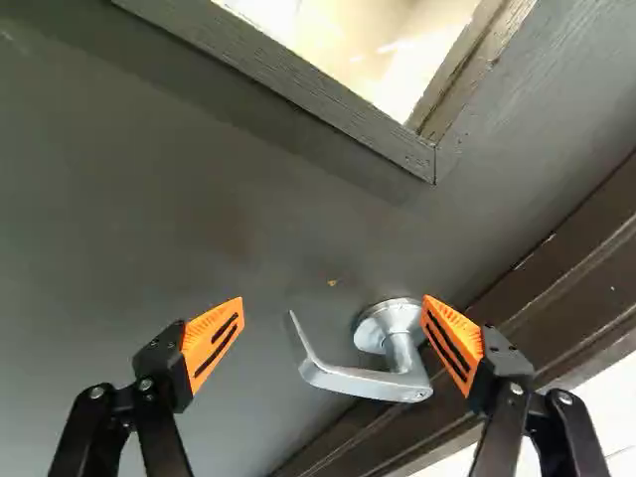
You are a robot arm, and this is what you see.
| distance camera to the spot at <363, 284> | 221 millimeters |
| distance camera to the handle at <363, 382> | 183 millimeters |
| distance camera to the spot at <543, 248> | 212 millimeters |
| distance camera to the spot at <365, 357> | 284 millimeters |
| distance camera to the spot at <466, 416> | 230 millimeters |
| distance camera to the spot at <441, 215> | 190 millimeters |
